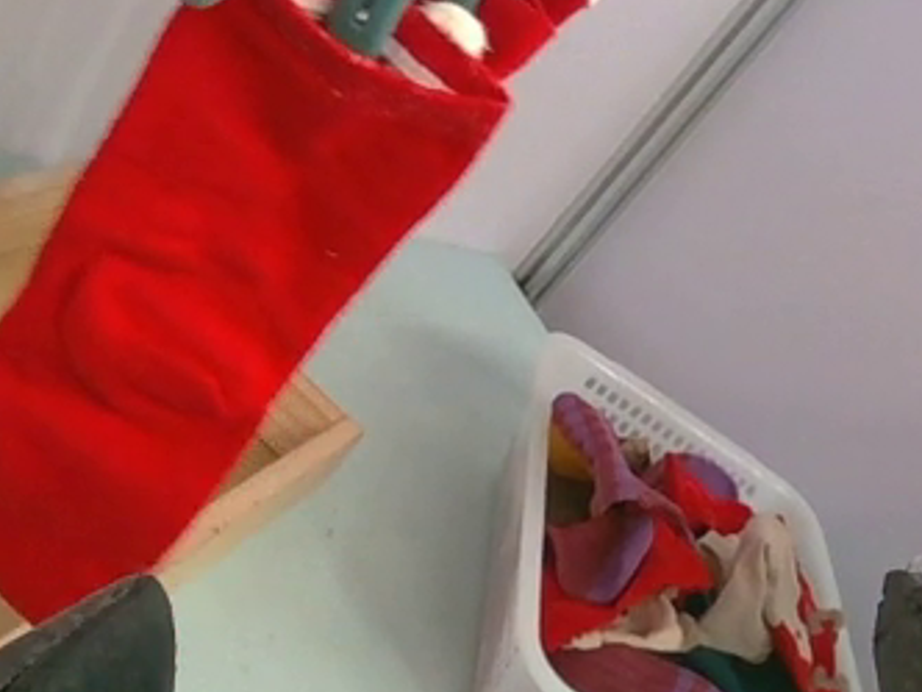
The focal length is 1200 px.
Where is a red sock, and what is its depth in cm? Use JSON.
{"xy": [290, 145], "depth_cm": 28.7}
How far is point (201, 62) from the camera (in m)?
0.281
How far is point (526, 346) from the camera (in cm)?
103.4
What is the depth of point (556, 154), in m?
1.043
